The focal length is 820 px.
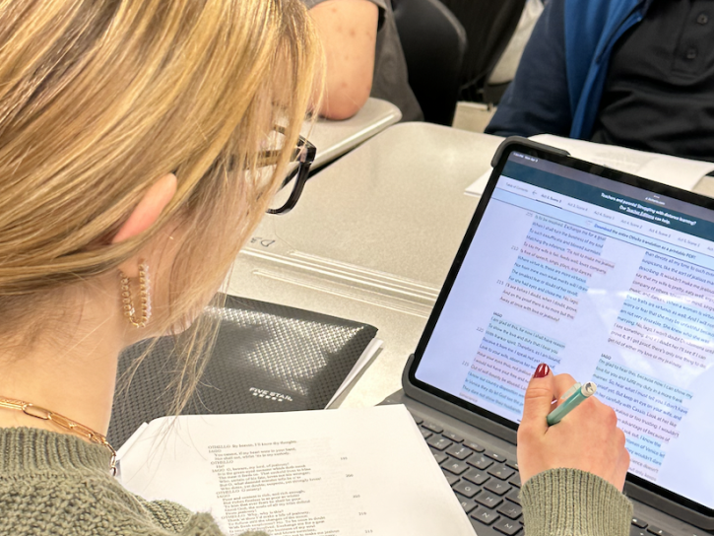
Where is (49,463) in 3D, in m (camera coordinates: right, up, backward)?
(-0.18, -0.11, -0.48)

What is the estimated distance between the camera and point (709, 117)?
155cm

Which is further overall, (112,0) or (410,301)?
(410,301)

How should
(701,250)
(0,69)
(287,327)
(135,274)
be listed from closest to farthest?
1. (0,69)
2. (135,274)
3. (701,250)
4. (287,327)

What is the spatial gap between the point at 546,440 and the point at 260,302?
41 cm

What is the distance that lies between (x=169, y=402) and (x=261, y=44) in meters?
0.40

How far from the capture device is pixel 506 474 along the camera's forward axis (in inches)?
28.3

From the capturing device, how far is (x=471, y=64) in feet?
9.56

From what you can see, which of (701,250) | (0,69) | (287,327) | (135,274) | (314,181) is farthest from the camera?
(314,181)

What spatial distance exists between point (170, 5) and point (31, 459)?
27cm

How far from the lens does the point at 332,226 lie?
117 cm

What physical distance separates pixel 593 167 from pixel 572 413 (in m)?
0.25

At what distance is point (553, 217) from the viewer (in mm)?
781

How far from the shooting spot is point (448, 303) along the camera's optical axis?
81cm

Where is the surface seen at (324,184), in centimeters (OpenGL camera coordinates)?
(-5, 13, -128)

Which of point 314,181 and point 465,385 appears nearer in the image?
point 465,385

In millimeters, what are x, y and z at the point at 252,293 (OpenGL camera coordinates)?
(-129, -31, -1015)

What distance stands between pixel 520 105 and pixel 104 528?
4.90ft

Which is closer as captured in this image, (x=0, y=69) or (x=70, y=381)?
(x=0, y=69)

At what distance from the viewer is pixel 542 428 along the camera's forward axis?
651 mm

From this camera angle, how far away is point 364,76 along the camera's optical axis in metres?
1.58

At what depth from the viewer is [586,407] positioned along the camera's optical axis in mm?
650

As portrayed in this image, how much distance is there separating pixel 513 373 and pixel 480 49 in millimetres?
2316
